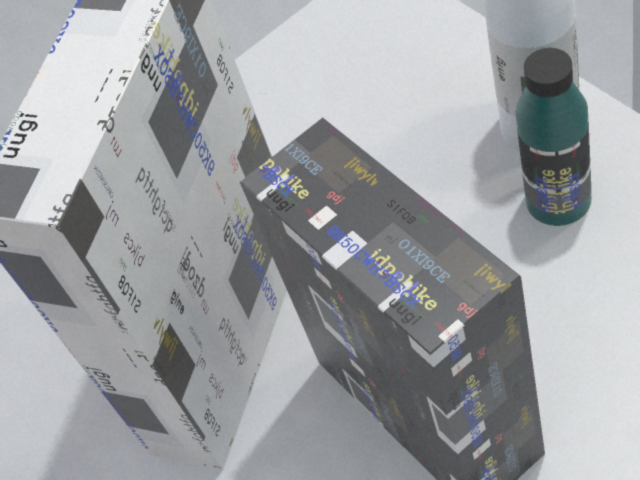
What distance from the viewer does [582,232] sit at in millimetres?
831

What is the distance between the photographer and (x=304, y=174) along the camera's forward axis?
64.1 centimetres

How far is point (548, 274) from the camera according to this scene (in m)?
0.818

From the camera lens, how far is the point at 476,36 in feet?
3.143

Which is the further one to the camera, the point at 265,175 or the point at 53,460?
the point at 53,460

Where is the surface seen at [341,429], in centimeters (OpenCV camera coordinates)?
(1.4, 12.6, 78.4)

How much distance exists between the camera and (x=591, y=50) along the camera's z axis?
6.811 ft

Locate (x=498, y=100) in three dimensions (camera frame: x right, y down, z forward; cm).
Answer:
(13.0, -10.1, 85.8)

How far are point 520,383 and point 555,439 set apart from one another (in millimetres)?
113

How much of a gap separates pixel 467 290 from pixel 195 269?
195 mm

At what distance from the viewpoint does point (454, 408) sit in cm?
61.6

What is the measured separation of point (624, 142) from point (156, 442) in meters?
0.399

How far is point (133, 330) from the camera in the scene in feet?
2.106

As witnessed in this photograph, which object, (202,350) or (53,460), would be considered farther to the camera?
(53,460)

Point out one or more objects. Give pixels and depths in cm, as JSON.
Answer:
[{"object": "bottle", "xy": [554, 140], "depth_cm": 76.1}]

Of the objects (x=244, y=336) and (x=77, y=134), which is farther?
(x=244, y=336)

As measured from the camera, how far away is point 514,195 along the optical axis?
0.862 metres

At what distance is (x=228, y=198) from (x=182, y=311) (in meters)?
0.083
